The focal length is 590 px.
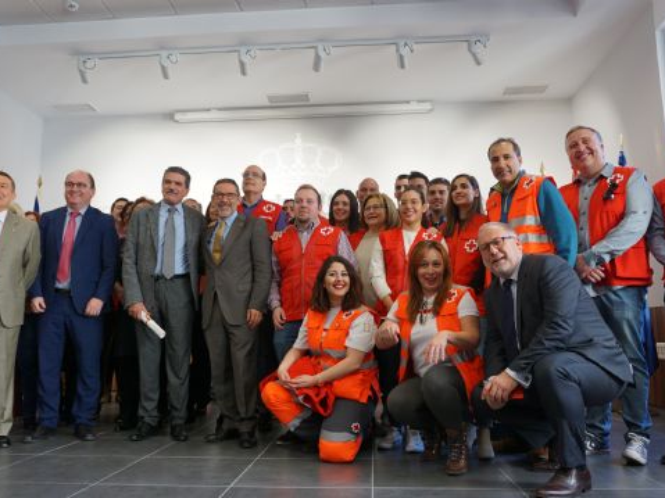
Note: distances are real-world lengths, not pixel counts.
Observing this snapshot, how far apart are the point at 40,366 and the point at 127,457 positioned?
36.9 inches

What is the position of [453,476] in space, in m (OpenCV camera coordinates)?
(0.49, 0.92, 2.38)

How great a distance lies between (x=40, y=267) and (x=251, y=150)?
13.2 feet

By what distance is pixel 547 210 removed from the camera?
269cm

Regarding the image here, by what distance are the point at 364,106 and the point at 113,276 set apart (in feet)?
14.4

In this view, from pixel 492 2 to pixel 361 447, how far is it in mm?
4103

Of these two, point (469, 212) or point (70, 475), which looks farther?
point (469, 212)

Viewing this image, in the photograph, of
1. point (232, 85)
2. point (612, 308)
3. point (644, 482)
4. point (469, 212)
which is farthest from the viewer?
point (232, 85)

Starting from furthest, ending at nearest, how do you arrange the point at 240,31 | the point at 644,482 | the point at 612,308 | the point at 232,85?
the point at 232,85 → the point at 240,31 → the point at 612,308 → the point at 644,482

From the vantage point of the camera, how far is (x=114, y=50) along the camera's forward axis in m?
5.69

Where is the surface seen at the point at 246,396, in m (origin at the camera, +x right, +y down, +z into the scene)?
(-0.47, 0.80, 3.19)

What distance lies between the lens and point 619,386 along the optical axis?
7.40 feet

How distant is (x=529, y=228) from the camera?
2.73m

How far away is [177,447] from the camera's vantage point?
3.08m

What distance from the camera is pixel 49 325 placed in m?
3.41

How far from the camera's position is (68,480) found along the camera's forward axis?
7.74ft

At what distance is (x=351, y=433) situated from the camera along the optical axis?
8.97ft

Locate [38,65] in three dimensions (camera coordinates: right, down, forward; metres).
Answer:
(-3.02, -1.88, 5.98)

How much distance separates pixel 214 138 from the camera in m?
7.31

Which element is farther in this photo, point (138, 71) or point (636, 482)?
point (138, 71)

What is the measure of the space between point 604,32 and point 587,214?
136 inches

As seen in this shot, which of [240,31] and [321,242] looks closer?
[321,242]

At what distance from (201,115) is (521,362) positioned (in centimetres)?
589
